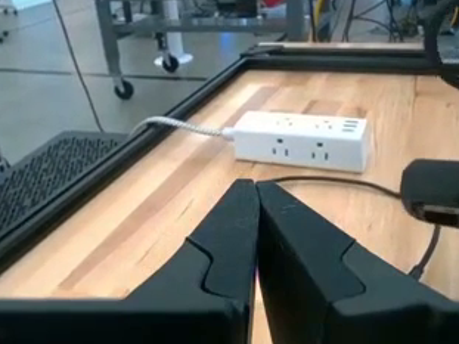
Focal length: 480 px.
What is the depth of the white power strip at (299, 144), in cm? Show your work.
Physical size ≈ 5.2 cm
Endpoints: (298, 165), (302, 115)
Apparent size = sqrt((302 - 298)^2 + (165 - 115)^2) = 50 px
Depth = focal length * physical size / apparent size = 480 * 5.2 / 50 = 49.9 cm
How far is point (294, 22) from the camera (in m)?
2.21
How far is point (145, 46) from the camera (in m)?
3.68
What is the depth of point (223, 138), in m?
0.56
